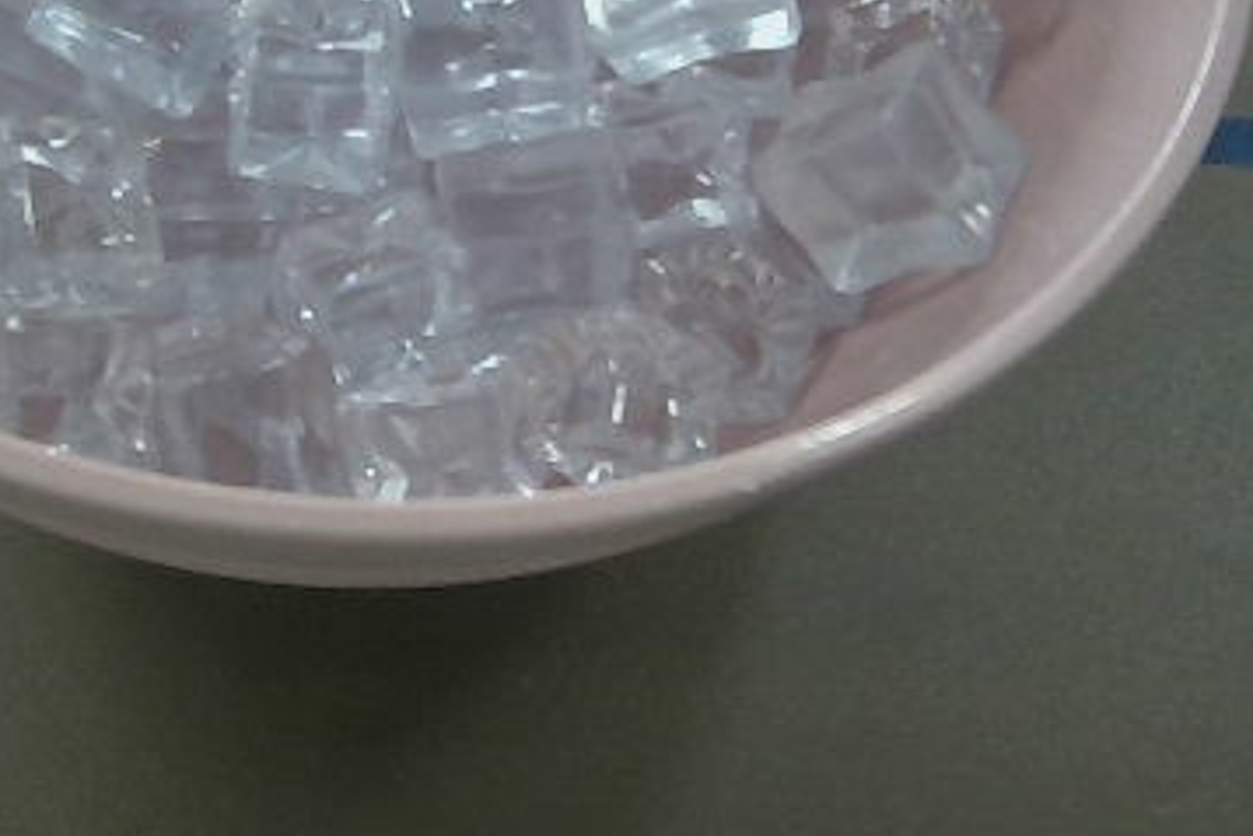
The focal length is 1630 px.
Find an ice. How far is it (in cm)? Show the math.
Pixel: (887, 173)
Edges: (815, 83), (968, 265)
Size in the image = sqrt((968 - 815)^2 + (265 - 83)^2) = 238 px
Physical size ≈ 3.0 cm
Depth = focal length * physical size / size in the image = 1630 * 3.0 / 238 = 20.5 cm
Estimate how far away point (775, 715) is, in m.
0.232
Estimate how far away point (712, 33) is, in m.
0.205
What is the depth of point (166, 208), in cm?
19.6
